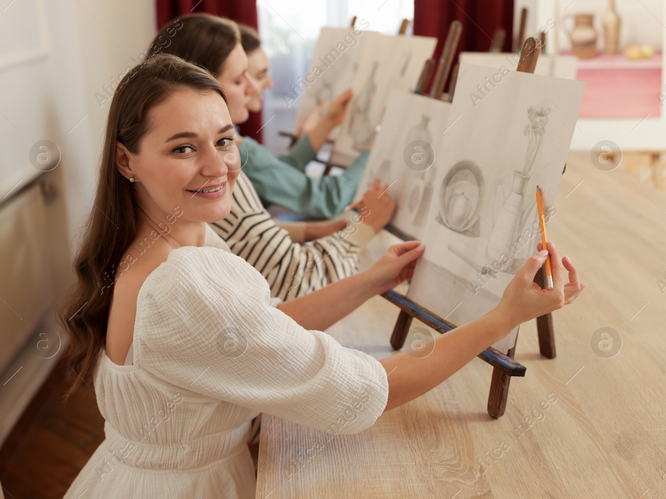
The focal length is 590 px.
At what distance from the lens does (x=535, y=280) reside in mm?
925

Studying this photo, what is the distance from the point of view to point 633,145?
2771 mm

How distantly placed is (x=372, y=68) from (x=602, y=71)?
131 centimetres

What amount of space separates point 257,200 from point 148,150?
0.58 m

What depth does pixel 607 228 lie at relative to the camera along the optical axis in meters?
1.72

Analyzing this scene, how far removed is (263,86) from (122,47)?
1.32 m

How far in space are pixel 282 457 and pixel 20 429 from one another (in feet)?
4.30

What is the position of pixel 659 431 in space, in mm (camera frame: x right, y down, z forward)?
(499, 279, 913)

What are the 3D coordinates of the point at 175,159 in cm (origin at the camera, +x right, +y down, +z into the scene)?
(-24, -14, 90)

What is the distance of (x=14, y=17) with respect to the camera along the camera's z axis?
1728 mm

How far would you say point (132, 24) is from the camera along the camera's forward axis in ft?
10.3

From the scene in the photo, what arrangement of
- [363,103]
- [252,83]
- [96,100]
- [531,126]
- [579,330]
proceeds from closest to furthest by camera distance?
1. [531,126]
2. [579,330]
3. [252,83]
4. [363,103]
5. [96,100]

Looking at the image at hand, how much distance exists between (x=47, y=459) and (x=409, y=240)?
1.30m

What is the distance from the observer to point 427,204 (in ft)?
4.20

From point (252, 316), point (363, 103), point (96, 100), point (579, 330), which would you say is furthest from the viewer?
point (96, 100)

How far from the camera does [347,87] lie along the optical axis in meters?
2.31

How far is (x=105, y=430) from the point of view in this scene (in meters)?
0.99

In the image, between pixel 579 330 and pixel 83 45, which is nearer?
pixel 579 330

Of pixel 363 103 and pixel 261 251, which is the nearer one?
pixel 261 251

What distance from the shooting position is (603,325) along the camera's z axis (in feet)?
4.01

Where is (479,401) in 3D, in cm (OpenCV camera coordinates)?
(25, 26, 101)

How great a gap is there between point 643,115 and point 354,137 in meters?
1.52

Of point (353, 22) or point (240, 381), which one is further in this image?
point (353, 22)
